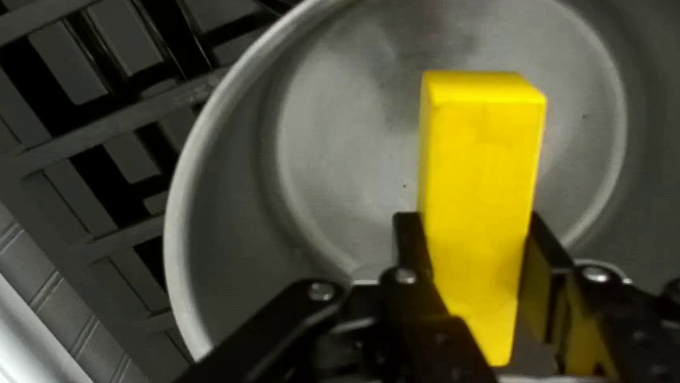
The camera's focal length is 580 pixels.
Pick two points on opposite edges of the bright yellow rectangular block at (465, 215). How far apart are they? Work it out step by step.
Physical size ~ 3.0 cm
Endpoints: (420, 212), (528, 221)
Size in the image = sqrt((528 - 420)**2 + (221 - 212)**2) = 108 px
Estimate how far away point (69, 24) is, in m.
0.258
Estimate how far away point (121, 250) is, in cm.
27.7
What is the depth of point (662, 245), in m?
0.218
